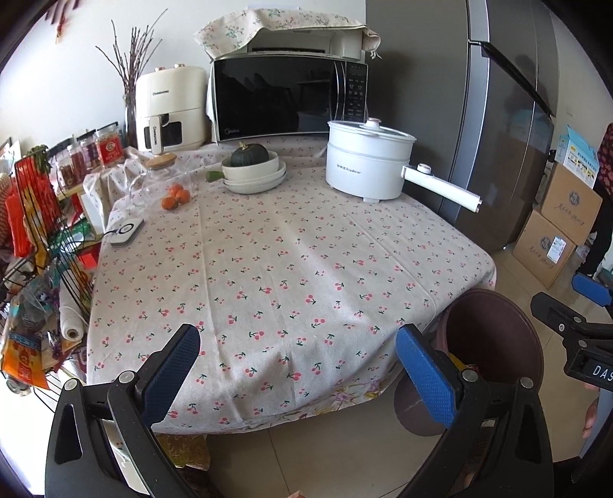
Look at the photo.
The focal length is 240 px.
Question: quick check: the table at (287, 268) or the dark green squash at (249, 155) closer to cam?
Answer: The table

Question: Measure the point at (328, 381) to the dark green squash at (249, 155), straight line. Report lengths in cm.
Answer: 51.6 cm

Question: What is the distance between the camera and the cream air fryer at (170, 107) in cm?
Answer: 50.4 cm

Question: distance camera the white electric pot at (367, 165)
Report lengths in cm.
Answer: 49.7 cm

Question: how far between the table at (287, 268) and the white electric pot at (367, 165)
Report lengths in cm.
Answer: 31.8 cm

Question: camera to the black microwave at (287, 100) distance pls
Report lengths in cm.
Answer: 55.1 cm

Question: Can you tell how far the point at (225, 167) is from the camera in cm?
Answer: 53.7 cm

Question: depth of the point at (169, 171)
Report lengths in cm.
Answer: 47.4 cm

